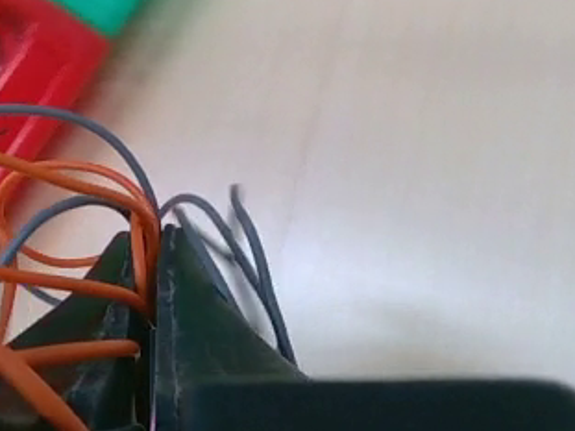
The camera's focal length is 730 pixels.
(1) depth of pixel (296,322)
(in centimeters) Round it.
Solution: Approximately 24 cm.
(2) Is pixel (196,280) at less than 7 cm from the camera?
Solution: No.
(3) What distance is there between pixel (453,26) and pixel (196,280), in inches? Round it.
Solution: Approximately 7 in.
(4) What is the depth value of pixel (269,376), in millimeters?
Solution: Approximately 80 mm.
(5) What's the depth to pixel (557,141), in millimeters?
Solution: Approximately 229 mm.
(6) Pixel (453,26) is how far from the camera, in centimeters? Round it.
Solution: Approximately 25 cm.
